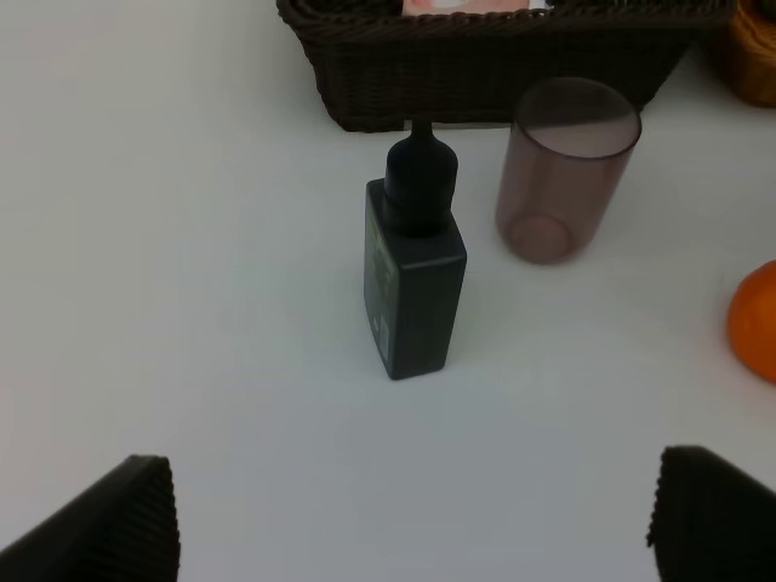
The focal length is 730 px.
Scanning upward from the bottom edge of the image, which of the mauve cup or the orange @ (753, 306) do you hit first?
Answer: the orange
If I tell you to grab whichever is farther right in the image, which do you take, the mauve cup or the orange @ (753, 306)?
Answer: the orange
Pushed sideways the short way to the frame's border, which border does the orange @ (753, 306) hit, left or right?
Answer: right
